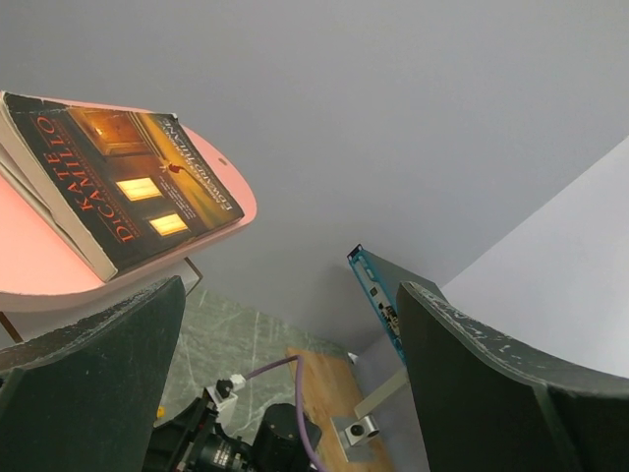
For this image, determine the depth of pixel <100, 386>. approx. 0.090m
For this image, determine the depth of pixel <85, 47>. approx. 0.602m
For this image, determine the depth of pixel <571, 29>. approx. 0.770m
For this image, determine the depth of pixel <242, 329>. approx. 0.934m
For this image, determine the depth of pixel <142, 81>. approx. 0.648m
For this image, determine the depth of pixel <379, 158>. approx. 0.843m
